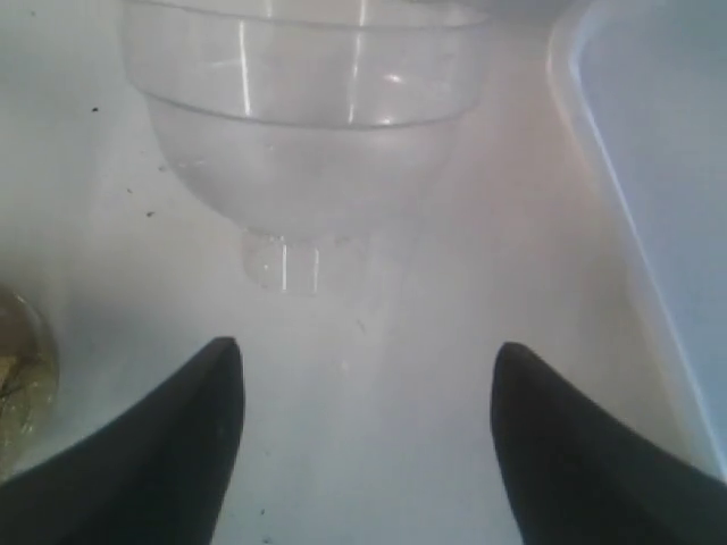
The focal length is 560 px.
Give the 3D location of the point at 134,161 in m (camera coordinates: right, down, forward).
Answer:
(-0.076, -0.029, 0.189)

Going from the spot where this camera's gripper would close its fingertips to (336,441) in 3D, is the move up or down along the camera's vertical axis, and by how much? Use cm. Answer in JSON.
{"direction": "down", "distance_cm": 3.0}

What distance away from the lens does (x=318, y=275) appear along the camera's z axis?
0.185m

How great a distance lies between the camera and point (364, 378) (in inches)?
7.22

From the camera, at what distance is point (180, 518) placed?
0.280 feet

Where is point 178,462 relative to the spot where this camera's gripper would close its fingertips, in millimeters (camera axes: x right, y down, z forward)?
(-29, -2, -36)

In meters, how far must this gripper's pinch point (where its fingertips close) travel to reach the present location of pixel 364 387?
0.064

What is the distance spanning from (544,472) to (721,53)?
15.5cm

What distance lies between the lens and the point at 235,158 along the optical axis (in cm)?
18.7

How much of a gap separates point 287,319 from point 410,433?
5.4 cm

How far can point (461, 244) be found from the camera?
182 millimetres

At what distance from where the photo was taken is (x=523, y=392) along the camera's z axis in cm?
10.0

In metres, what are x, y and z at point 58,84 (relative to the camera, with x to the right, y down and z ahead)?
(-0.102, -0.055, 0.191)

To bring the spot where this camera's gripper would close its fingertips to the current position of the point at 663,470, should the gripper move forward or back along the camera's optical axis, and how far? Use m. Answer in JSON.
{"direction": "back", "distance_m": 0.047}

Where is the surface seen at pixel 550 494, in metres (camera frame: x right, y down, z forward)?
(0.030, 0.039, 0.089)

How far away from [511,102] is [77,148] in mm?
145

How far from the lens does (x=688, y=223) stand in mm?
177

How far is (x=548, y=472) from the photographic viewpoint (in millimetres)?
90

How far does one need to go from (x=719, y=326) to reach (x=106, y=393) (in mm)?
199

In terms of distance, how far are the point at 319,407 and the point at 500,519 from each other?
0.222ft

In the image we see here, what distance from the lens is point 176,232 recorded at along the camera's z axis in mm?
188

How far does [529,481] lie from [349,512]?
0.336 ft
